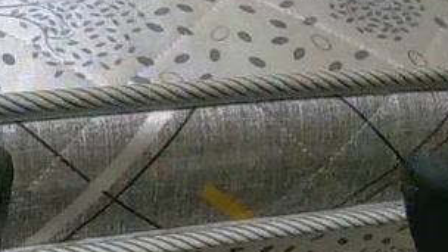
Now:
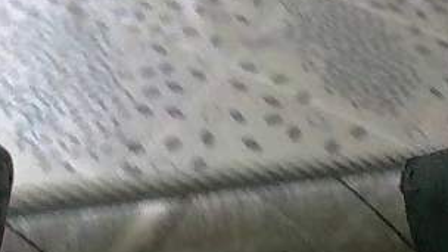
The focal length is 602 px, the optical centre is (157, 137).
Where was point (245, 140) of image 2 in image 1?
[251, 58]
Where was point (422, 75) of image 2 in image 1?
[427, 6]
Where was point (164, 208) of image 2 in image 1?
[171, 116]
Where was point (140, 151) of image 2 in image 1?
[149, 63]
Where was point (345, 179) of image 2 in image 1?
[347, 96]
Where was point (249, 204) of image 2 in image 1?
[252, 116]
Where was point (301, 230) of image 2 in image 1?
[302, 144]
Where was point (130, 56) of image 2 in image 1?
out of view
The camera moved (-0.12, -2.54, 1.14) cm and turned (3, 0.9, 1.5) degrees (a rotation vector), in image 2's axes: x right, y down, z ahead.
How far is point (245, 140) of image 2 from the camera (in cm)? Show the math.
In image 1: (251, 58)
Lens distortion: small
Corrected for the turn = (251, 58) rotated by (-3, -0.9, -1.5) degrees = (239, 88)
Parallax in y = 88 - 140 = -52 px
Pixels from centre = 88 - 137 = -49 px
Depth = (focal length * move down - pixels from centre * move ahead) / parallax = (602 * (-2.54) - (-49) * 1.14) / (-52) = (-1529.08 - (-55.86)) / (-52) = -1473.22 / (-52) = 28.3 cm
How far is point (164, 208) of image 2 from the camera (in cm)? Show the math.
In image 1: (171, 116)
Lens distortion: small
Corrected for the turn = (171, 116) rotated by (-3, -0.9, -1.5) degrees = (161, 147)
Parallax in y = 147 - 208 = -61 px
Pixels from centre = 147 - 137 = 10 px
Depth = (focal length * move down - pixels from centre * move ahead) / parallax = (602 * (-2.54) - 10 * 1.14) / (-61) = (-1529.08 - 11.4) / (-61) = -1540.48 / (-61) = 25.3 cm
